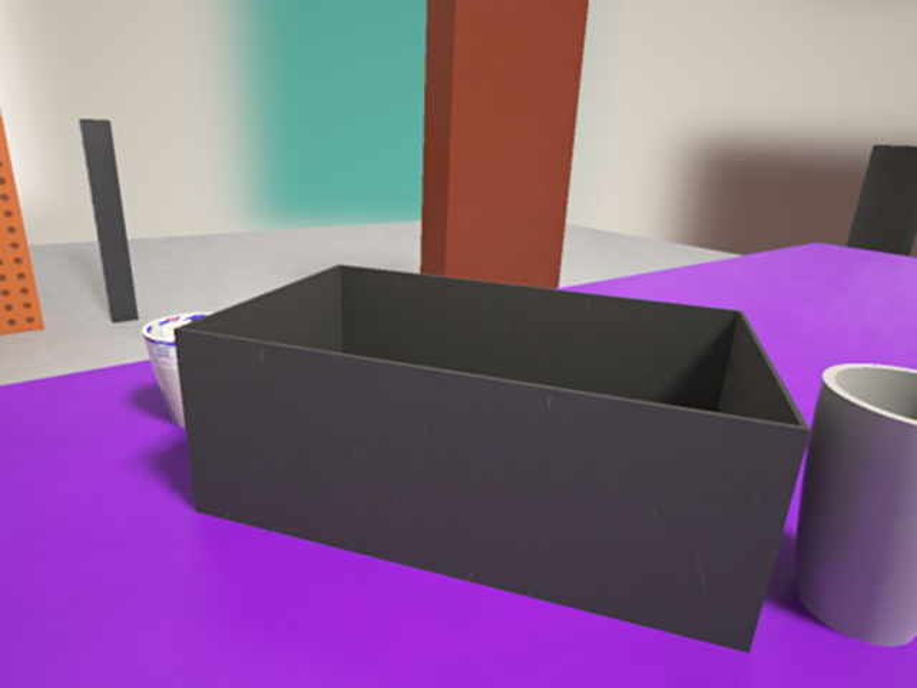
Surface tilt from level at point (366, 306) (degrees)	90
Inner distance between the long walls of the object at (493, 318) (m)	0.137
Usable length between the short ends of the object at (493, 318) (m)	0.229
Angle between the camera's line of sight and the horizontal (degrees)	20
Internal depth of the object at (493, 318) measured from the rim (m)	0.086
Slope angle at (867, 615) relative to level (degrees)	80
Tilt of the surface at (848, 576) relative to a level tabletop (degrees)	82
